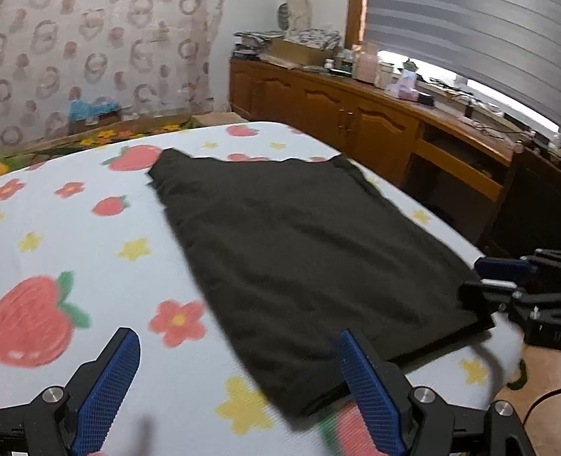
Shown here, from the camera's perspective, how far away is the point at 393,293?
0.693 feet

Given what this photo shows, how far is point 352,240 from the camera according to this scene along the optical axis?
0.812 feet

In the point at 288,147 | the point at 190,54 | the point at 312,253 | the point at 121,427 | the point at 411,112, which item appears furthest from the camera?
the point at 190,54

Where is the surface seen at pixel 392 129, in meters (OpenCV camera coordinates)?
(0.523, -0.459, 1.315)

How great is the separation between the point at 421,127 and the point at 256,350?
132.1 centimetres

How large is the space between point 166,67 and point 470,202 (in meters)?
1.959

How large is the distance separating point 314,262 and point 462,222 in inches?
58.52

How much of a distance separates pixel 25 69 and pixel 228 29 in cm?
139.0

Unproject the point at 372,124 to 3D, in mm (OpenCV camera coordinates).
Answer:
(452, -502, 1393)

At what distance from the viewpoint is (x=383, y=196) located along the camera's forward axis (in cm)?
33.0

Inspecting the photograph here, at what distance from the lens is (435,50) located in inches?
54.60

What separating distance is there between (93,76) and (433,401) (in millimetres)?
2105

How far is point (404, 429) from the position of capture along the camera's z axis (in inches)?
2.43

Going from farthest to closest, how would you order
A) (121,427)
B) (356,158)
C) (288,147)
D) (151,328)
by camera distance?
(356,158) → (288,147) → (151,328) → (121,427)

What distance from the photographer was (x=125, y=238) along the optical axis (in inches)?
9.11

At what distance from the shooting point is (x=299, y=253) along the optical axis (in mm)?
228

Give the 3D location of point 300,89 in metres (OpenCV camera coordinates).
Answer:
(0.137, -0.798, 1.659)

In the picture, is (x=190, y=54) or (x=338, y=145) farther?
(x=190, y=54)

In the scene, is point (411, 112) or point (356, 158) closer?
point (411, 112)

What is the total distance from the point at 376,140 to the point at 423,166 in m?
0.261

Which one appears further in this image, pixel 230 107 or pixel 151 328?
pixel 230 107

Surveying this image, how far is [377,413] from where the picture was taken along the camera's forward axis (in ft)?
0.245

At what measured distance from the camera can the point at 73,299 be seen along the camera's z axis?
0.172 metres
